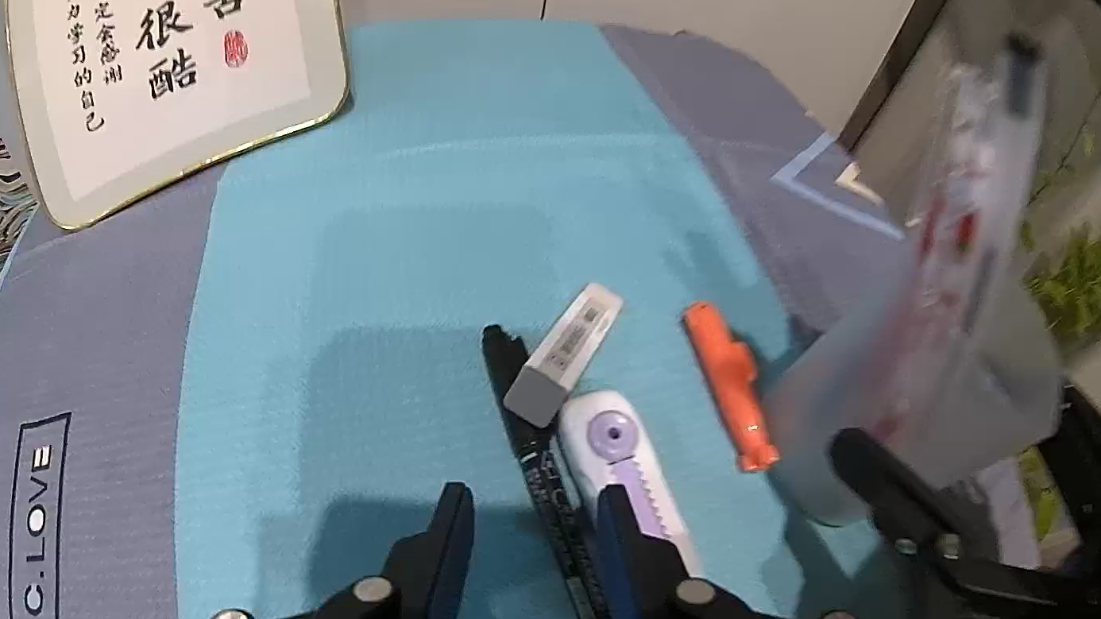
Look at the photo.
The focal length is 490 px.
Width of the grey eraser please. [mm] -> I'd say 17 mm.
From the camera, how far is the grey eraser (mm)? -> 151 mm.
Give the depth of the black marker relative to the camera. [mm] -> Depth: 142 mm.
